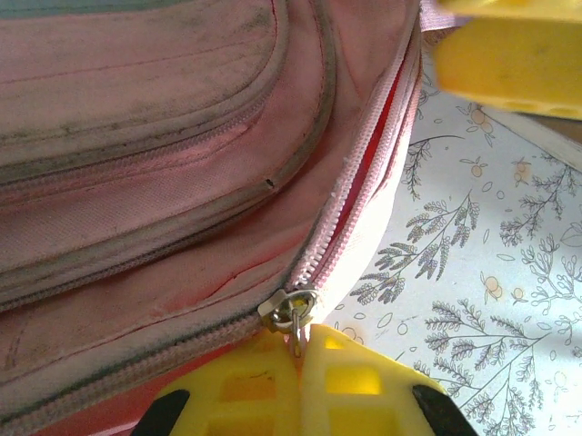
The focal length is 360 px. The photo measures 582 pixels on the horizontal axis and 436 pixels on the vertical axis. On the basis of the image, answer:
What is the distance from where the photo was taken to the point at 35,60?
0.351 feet

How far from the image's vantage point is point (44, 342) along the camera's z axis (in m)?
0.092

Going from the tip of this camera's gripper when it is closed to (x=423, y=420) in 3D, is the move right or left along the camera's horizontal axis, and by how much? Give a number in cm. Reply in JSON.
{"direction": "right", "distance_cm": 1.8}

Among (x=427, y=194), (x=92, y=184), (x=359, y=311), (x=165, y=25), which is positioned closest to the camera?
(x=92, y=184)

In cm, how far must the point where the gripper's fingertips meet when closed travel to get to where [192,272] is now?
3.7

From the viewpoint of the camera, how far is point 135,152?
103mm

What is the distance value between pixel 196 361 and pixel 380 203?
0.064 m

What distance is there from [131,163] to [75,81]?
31 millimetres

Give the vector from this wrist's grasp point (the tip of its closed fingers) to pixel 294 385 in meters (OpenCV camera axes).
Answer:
(-0.002, -0.004, -0.029)

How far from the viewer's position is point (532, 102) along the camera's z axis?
108 millimetres

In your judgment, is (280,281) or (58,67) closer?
(280,281)

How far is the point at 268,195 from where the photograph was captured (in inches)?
4.65

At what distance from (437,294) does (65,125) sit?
7.54 inches

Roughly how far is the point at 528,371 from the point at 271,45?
22.5 cm

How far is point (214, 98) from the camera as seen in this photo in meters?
0.114

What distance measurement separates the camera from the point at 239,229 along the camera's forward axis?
0.370 feet

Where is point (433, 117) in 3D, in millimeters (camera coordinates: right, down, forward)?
(92, -67, 233)

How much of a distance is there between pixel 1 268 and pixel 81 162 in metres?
0.034

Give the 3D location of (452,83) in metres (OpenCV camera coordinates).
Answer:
(0.052, -0.045, 0.117)

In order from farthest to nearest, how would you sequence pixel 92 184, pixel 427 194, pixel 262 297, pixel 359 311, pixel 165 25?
pixel 427 194 > pixel 359 311 > pixel 165 25 > pixel 92 184 > pixel 262 297

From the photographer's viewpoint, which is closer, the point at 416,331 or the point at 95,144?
the point at 95,144

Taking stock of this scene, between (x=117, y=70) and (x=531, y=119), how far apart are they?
25.2 cm

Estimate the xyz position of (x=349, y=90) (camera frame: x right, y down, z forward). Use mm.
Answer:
(21, -49, 135)

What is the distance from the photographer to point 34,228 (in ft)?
0.309

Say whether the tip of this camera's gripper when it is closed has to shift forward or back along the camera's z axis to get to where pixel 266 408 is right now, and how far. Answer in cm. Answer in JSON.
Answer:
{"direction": "back", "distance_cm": 3.4}

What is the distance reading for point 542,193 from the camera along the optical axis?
0.244m

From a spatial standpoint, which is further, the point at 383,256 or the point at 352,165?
the point at 383,256
